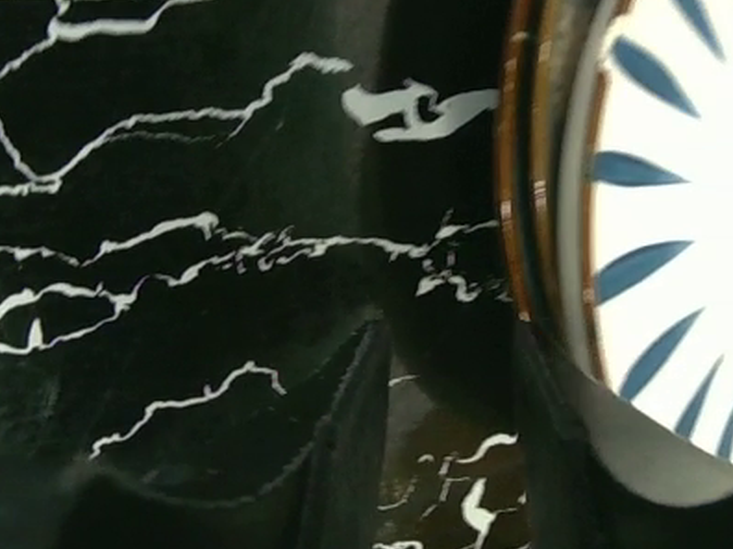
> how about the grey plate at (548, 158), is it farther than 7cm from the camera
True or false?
true
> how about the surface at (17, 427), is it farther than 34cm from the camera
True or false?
false
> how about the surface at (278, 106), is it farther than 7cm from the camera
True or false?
true
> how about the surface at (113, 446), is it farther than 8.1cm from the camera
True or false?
true
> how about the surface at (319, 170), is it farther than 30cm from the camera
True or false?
false
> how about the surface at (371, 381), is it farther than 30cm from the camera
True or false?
false
